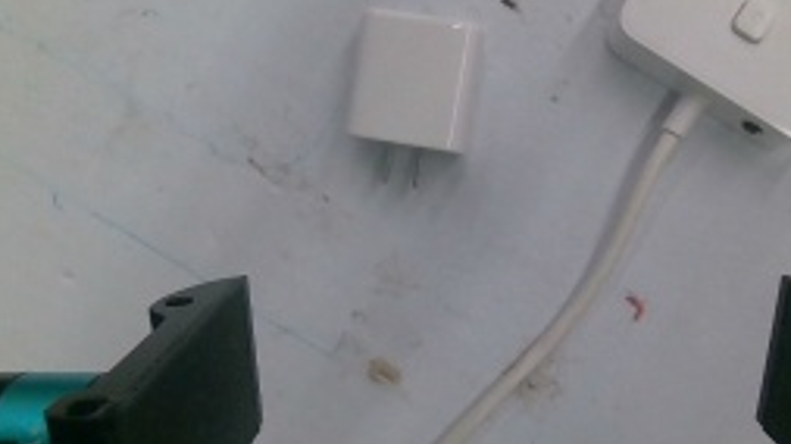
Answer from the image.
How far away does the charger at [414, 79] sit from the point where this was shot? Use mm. 254 millimeters
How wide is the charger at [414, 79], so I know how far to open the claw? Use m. 0.046 meters
